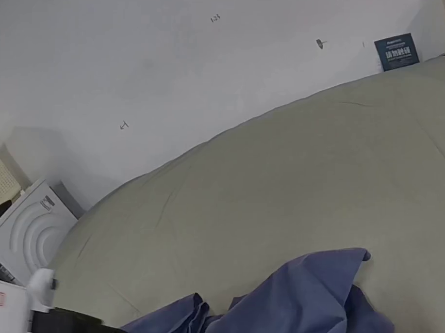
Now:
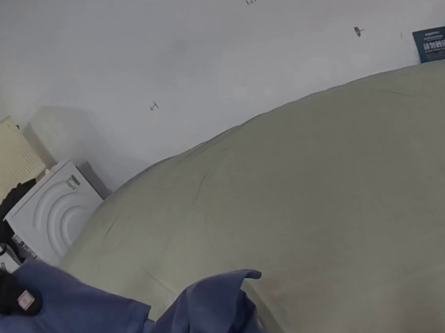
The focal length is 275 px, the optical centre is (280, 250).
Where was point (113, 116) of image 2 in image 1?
[85, 136]
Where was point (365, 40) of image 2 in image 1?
[327, 52]
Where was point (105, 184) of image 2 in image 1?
[79, 203]
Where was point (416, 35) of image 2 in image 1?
[378, 44]
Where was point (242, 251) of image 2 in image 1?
[199, 267]
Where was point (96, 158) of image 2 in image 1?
[70, 177]
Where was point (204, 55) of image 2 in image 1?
[170, 73]
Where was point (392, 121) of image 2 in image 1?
[347, 132]
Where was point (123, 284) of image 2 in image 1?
[94, 303]
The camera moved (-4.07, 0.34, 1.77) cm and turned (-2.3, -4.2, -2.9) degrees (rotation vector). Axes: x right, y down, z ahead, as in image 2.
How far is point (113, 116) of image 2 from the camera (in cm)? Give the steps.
Match in image 1: (85, 136)
Lens distortion: too large to triangulate
Depth by eye: about 118.6 cm
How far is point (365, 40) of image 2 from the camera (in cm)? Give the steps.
Match in image 1: (327, 52)
Lens distortion: too large to triangulate
Depth by eye: about 87.5 cm
